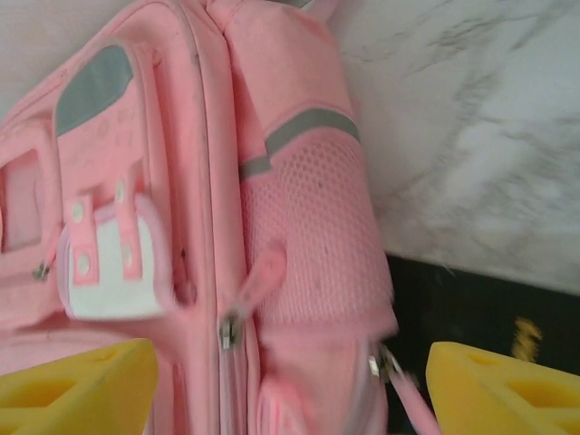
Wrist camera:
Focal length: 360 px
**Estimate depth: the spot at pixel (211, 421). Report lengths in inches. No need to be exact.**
roughly 6 inches

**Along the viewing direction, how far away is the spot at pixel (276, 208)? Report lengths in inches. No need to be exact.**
roughly 6 inches

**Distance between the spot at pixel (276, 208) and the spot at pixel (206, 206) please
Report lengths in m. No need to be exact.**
roughly 0.04 metres

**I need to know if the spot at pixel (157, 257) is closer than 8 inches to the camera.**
yes

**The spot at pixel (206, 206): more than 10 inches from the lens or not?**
no

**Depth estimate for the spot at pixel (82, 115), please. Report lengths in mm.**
roughly 228 millimetres

